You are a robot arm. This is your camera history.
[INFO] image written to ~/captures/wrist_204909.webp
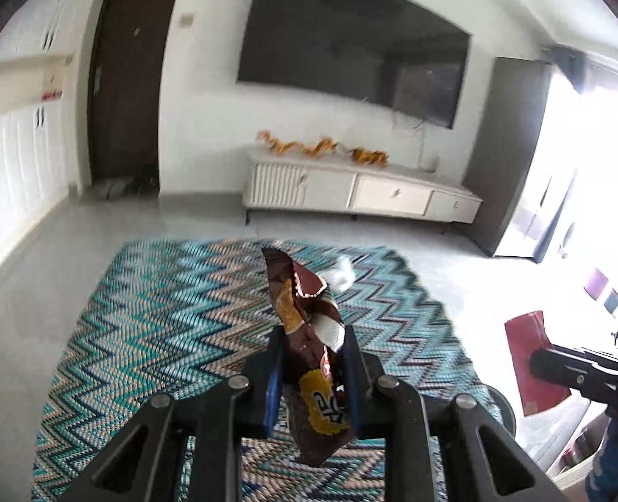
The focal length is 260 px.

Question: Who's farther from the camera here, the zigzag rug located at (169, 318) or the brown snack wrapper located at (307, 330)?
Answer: the zigzag rug

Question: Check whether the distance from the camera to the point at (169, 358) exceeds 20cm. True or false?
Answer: true

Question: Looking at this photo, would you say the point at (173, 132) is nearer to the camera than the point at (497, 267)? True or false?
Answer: true

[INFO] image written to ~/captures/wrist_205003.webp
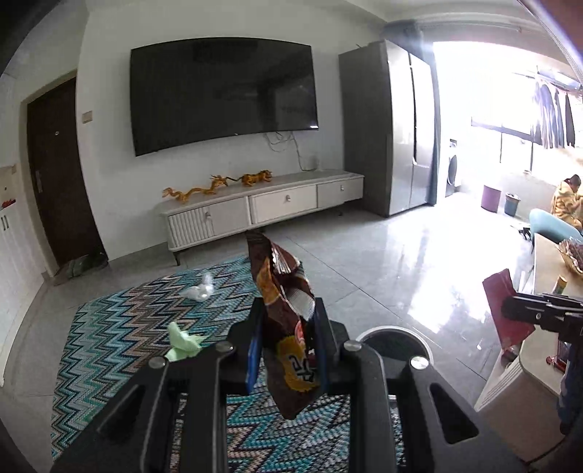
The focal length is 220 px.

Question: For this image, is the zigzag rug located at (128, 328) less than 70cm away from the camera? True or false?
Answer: true

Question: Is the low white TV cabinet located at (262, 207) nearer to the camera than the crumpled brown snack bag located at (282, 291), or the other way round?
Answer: the crumpled brown snack bag

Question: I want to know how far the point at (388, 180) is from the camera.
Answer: 183.1cm

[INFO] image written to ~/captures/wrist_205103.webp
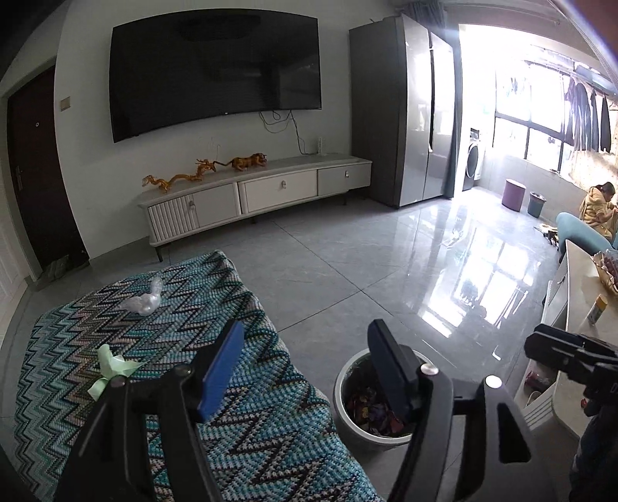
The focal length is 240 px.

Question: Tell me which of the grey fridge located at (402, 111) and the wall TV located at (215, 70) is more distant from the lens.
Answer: the grey fridge

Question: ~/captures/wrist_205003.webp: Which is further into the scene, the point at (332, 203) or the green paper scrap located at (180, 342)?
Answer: the point at (332, 203)

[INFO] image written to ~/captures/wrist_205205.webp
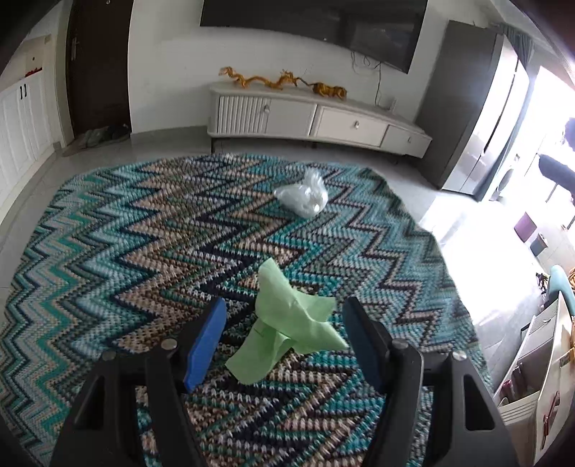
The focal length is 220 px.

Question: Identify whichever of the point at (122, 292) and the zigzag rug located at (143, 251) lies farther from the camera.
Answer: the zigzag rug located at (143, 251)

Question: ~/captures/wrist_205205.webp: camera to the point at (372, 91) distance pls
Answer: 137.1cm

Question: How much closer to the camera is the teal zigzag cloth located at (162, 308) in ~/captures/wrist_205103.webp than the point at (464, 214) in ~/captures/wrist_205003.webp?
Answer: 170.3cm

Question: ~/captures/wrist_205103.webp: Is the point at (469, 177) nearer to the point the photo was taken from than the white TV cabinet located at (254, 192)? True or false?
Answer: false

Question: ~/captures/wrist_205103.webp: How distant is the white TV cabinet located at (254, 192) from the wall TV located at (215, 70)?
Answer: 92.9cm

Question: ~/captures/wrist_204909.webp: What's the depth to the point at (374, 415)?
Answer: 6.4cm

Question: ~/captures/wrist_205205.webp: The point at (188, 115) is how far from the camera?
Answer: 121.1cm

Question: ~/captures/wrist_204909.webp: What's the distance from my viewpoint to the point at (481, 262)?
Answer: 163.9cm

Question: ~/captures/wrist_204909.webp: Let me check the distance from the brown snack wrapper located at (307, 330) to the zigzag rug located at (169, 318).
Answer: 29.0cm

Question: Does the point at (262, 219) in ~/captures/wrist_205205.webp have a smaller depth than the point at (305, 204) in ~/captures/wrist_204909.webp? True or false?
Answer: true

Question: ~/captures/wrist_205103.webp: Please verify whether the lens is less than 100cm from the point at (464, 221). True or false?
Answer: false

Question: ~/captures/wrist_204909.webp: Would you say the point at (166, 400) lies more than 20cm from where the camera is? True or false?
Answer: false

